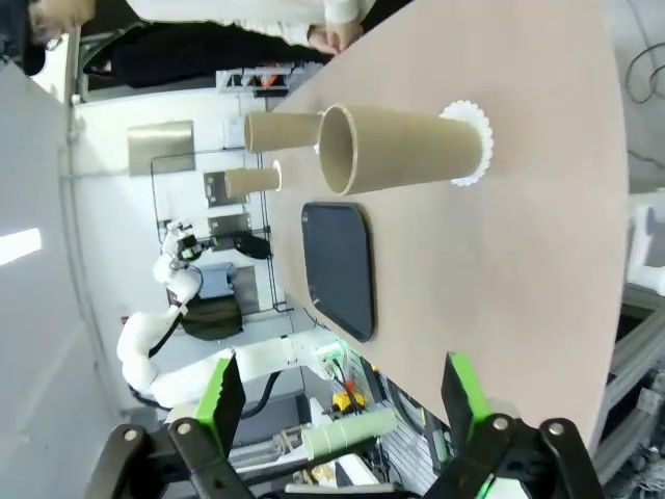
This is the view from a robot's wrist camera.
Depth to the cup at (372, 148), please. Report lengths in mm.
about 309 millimeters

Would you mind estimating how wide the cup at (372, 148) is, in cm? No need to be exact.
about 7 centimeters

